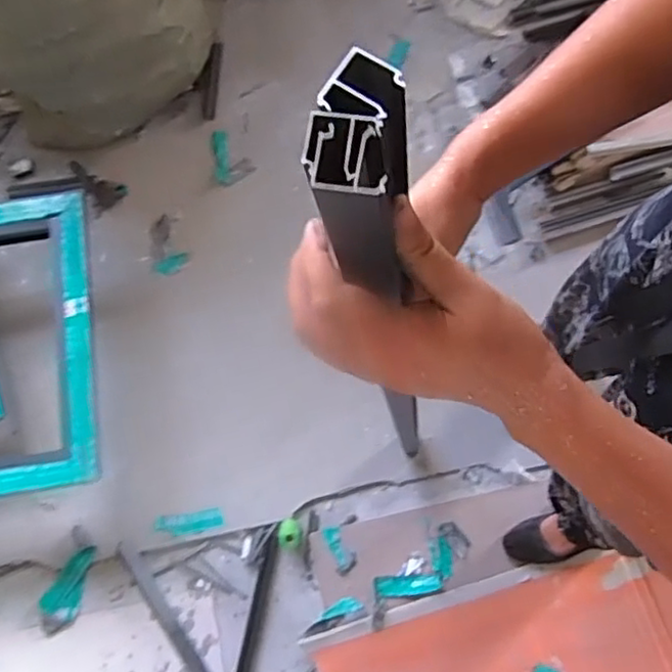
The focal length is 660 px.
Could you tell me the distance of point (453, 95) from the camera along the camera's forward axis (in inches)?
63.86

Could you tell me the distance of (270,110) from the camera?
1680 millimetres

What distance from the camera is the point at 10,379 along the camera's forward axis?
154.0 cm

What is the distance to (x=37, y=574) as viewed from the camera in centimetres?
140.0

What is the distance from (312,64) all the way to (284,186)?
33.5 cm

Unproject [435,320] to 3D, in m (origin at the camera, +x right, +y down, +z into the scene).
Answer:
(0.047, -0.007, 0.306)

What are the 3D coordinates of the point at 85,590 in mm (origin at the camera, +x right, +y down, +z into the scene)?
(-514, 528, 1371)

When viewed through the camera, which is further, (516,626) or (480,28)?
(480,28)

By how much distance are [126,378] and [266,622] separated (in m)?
0.61

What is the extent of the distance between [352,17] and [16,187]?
3.039 feet

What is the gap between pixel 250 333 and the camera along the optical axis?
1592 millimetres

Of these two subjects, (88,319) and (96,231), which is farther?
(96,231)

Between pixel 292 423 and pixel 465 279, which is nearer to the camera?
pixel 465 279

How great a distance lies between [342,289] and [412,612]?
1.15 m

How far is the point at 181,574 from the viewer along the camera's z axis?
1371mm

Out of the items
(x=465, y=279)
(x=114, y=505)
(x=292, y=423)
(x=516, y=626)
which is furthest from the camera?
(x=292, y=423)

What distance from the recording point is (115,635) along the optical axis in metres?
1.35

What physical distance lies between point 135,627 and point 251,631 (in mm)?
243

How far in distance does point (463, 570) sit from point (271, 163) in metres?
1.04

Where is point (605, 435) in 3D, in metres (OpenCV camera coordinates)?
(0.135, 0.050, 0.316)

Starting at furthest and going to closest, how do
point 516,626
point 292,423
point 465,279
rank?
point 292,423 → point 516,626 → point 465,279

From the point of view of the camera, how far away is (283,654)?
1.30 m

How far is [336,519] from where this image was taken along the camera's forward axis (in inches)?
53.36
